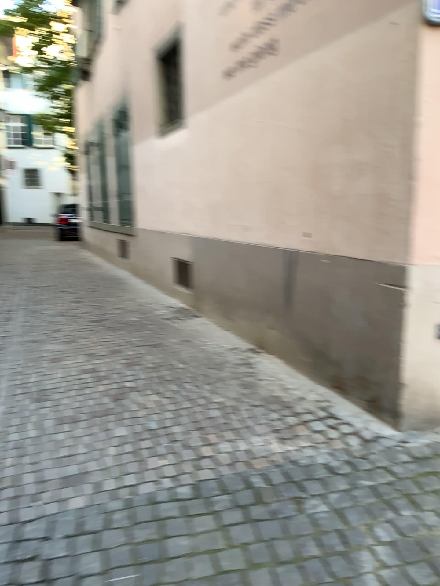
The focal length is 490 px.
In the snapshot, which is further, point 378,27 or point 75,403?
point 75,403

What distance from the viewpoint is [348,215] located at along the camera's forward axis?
294 centimetres

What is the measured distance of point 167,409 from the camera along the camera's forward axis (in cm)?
306

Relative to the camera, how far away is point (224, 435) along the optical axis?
2713 millimetres

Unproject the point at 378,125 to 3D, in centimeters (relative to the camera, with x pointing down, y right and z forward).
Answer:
(-88, 87, 266)

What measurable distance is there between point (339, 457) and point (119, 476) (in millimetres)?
1084

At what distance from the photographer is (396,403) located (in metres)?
2.73

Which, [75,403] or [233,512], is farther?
[75,403]

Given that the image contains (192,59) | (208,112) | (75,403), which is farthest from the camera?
(192,59)

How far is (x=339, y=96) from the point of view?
2.99m

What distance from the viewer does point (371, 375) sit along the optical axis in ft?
9.67

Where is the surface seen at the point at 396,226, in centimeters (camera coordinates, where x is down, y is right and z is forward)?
(-32, 95, 261)

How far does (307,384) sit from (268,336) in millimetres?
748

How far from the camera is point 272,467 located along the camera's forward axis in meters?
2.38

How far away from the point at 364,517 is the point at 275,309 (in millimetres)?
2109

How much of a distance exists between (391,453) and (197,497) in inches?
39.7

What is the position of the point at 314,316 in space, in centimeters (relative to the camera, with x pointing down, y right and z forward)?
(20, 65, 335)

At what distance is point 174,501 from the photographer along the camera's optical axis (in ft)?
6.98

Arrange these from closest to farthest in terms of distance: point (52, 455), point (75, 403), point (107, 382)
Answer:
point (52, 455) → point (75, 403) → point (107, 382)

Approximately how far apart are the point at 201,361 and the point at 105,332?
127 centimetres

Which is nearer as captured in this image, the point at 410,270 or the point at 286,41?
the point at 410,270

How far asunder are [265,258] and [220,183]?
98 cm

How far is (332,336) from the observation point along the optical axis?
3.18 meters
